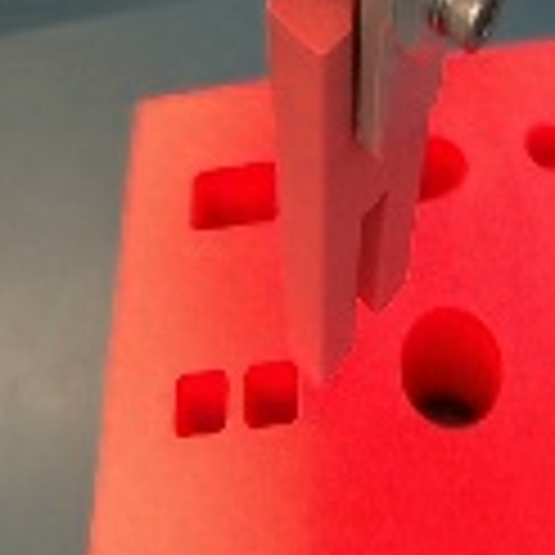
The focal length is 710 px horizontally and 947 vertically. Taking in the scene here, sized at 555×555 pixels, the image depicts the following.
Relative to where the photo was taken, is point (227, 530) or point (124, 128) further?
point (124, 128)

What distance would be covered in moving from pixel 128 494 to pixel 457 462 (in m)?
0.11

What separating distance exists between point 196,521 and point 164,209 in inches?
3.91

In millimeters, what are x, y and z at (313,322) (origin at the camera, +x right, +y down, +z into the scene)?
(10, 9, 185)

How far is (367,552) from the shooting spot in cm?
21.8

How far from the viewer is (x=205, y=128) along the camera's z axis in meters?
0.30

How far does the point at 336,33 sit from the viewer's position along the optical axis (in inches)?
4.88

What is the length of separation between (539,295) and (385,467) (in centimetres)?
7.4

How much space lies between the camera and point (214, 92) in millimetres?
313

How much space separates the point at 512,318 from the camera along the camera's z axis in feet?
0.80

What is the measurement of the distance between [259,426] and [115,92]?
0.20 metres

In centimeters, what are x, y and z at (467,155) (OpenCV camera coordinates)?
(7.7, -3.7, 27.9)

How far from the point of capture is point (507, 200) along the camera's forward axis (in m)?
0.27

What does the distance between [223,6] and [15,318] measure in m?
0.18

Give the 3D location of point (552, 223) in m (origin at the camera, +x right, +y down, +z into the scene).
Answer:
(0.104, -0.015, 0.260)

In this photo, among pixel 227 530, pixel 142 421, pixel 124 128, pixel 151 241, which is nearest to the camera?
pixel 227 530

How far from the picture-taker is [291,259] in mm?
174

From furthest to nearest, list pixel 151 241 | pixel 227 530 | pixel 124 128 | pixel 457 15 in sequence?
1. pixel 124 128
2. pixel 151 241
3. pixel 227 530
4. pixel 457 15

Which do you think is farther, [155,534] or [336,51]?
[155,534]

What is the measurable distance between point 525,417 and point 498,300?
0.04 metres

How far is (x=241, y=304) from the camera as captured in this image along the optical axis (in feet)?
0.86

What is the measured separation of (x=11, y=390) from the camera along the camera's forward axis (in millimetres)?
319

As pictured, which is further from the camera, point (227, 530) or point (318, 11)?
point (227, 530)
